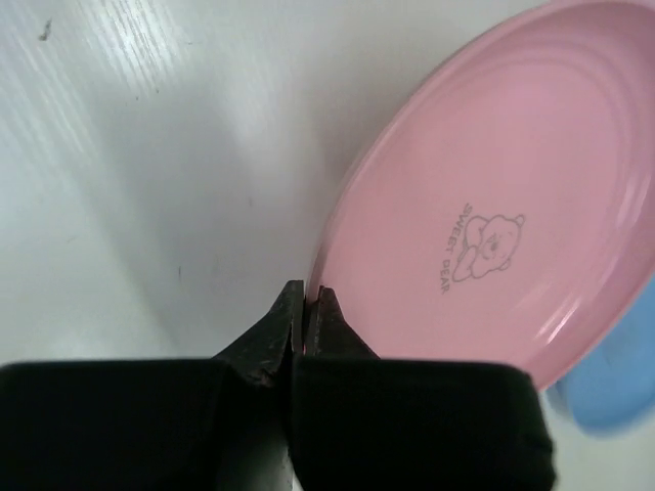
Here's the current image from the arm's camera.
[INFO] further back: the surface at column 318, row 307 or the surface at column 465, row 233: the surface at column 465, row 233
[INFO] camera range to the surface at column 505, row 254: 193 mm
[INFO] estimated depth of the surface at column 290, row 57: 201 mm
[INFO] the surface at column 411, row 194 depth estimate: 150 mm
[INFO] lens-to-surface at column 231, row 92 distance: 199 mm
